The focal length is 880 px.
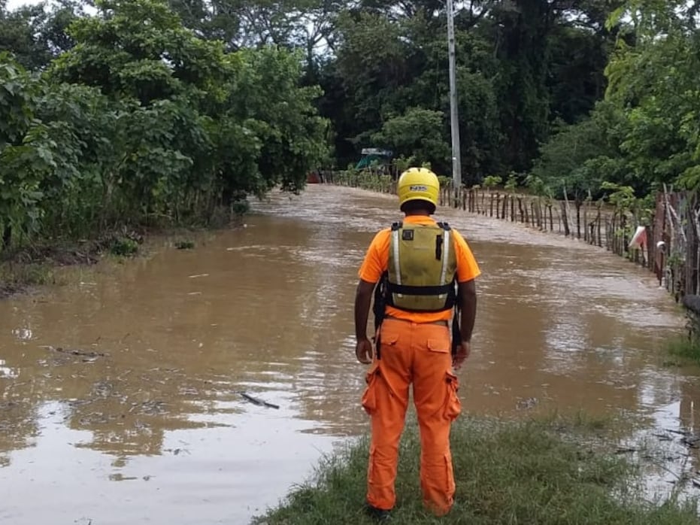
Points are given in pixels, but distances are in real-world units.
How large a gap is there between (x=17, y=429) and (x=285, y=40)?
50336 millimetres

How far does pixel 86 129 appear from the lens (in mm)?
13537

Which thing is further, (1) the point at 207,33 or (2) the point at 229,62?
(1) the point at 207,33

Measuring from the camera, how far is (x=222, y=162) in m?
20.3

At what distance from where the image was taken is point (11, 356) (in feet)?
25.2

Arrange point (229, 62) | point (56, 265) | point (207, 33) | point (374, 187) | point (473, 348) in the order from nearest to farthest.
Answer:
point (473, 348)
point (56, 265)
point (229, 62)
point (374, 187)
point (207, 33)

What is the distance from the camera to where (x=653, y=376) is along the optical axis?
296 inches

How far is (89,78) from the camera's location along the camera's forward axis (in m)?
18.6

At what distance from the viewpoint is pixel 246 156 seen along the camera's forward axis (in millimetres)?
20926

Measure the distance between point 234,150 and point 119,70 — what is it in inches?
121

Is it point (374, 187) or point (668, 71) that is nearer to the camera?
point (668, 71)

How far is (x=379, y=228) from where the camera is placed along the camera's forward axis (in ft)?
75.7

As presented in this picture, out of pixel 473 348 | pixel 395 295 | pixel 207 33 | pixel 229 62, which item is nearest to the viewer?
pixel 395 295

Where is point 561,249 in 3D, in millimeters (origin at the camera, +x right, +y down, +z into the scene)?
(4485, -279, 18539)

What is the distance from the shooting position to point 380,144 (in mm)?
43725

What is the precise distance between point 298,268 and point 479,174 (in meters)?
30.7

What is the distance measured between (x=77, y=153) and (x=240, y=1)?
40593 mm

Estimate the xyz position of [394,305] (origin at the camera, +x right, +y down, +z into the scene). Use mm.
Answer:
(216, 210, 4268)

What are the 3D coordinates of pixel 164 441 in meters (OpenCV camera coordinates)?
(-1.17, 1.12, 5.59)

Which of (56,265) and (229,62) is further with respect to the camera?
(229,62)

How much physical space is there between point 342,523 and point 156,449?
1.71 m

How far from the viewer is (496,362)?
8124mm

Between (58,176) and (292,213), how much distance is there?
52.5 ft
